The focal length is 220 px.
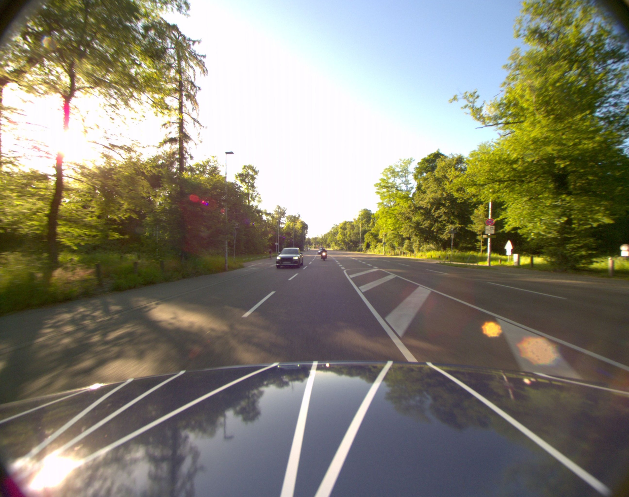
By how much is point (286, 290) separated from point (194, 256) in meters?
10.5

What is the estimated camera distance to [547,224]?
43.4 ft

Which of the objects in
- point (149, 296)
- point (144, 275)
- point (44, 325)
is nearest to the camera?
point (44, 325)

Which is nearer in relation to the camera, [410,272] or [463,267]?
[410,272]

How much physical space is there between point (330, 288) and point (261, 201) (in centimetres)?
5181

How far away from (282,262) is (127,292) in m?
10.1

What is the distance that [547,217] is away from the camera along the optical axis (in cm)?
1317

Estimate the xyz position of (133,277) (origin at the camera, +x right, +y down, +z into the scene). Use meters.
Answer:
(-7.39, 1.07, 8.94)

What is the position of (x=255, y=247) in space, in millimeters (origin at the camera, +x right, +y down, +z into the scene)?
(-12921, -772, 47638)

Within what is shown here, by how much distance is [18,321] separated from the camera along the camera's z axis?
520 cm

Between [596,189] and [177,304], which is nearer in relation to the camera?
[177,304]

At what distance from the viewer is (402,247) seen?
49025 mm

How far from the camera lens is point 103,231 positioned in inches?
387

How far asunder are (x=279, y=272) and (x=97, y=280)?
9.43 metres

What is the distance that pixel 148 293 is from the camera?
27.1 ft

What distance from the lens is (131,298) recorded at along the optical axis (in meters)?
7.53

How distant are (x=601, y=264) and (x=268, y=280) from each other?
21880 mm

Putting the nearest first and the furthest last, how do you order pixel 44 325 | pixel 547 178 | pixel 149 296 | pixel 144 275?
pixel 44 325 → pixel 149 296 → pixel 144 275 → pixel 547 178

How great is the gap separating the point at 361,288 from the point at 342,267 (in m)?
9.68

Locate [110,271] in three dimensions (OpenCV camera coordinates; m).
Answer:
(-8.56, 0.86, 9.22)

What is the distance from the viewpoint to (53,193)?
29.2 feet

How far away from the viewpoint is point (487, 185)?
14560mm

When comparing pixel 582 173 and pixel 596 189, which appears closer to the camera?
pixel 582 173
